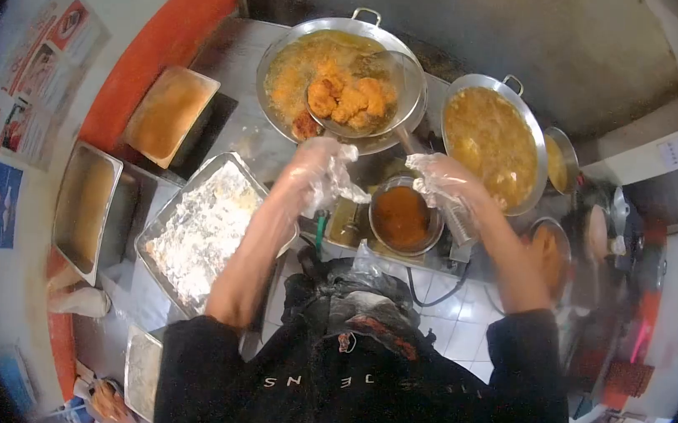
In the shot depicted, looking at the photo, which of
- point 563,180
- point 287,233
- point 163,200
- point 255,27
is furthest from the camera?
point 563,180

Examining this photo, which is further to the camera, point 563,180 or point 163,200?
point 563,180

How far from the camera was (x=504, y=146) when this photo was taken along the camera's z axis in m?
0.70

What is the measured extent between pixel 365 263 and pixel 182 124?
2.461ft

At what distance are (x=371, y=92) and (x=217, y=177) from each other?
46.7 cm

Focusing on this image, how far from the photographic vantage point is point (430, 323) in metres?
1.54

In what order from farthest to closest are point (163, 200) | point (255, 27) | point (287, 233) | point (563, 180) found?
point (563, 180) → point (255, 27) → point (163, 200) → point (287, 233)

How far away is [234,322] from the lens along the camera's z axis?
299 mm

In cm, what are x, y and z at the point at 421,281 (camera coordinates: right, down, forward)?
(50.7, 44.0, 150.4)

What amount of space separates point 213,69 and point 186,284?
809 mm

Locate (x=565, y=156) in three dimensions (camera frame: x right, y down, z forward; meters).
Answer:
(1.198, -0.267, 0.937)

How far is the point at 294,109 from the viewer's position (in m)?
0.61

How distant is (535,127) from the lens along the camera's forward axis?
704mm

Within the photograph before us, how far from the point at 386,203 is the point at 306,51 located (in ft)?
1.77

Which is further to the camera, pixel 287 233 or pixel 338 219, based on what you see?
pixel 338 219

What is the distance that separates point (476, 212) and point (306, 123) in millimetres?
449

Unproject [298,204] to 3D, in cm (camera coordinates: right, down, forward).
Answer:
(-5.2, -0.9, 33.2)

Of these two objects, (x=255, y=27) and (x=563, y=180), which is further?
(x=563, y=180)

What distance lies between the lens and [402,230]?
82.2 cm

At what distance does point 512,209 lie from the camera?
27.17 inches

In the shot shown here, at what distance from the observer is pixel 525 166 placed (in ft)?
2.32

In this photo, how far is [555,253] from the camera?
2.747ft

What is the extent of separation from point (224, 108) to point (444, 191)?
837 millimetres
